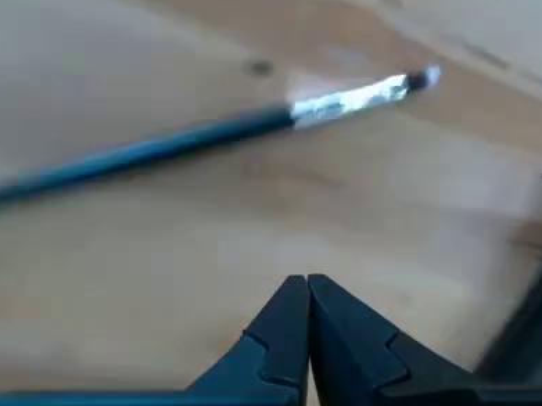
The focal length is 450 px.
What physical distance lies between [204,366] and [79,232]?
60 millimetres

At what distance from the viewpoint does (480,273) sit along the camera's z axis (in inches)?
6.06

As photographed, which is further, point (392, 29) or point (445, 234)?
point (445, 234)

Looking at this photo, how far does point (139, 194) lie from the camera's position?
0.114 m

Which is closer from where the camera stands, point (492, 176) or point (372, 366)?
point (372, 366)

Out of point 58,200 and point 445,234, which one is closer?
point 58,200

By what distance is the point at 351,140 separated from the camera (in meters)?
0.121

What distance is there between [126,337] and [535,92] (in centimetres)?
13.8

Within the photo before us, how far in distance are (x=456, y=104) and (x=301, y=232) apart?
0.055 m

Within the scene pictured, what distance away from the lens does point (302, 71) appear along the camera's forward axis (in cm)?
11.0

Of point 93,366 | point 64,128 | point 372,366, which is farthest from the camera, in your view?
point 93,366

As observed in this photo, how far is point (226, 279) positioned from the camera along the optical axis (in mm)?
131

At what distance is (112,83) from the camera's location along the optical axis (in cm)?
10.1

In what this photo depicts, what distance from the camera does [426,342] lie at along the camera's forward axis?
16.2 centimetres

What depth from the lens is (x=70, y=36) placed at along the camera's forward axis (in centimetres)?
9.6

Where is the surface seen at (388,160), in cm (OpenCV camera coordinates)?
(3.3, -1.2, 12.7)

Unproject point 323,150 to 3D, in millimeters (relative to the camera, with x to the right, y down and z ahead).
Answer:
(14, -14, 121)

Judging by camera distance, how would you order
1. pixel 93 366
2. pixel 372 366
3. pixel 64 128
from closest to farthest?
pixel 372 366, pixel 64 128, pixel 93 366

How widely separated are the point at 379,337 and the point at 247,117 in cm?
6.3

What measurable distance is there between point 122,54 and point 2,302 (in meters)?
0.072

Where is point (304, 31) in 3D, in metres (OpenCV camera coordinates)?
(0.008, -0.040, 0.106)

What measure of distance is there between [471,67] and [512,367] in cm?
11.3

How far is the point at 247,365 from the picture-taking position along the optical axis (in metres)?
0.063
